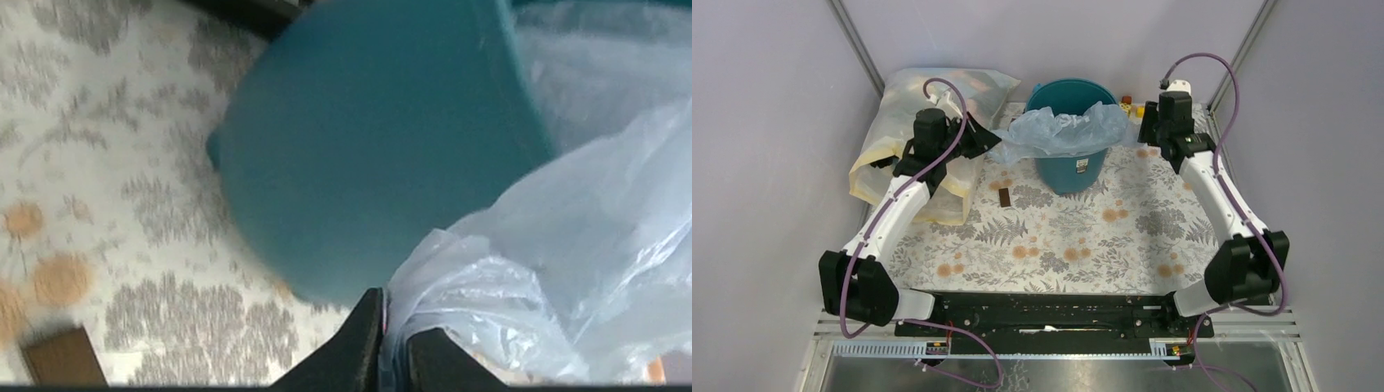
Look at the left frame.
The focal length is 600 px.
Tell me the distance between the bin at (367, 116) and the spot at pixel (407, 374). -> About 185 mm
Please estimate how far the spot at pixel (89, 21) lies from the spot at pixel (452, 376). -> About 380 mm
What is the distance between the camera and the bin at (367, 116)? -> About 267 mm
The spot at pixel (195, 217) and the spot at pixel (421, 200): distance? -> About 201 mm
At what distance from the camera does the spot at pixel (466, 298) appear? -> About 126 mm
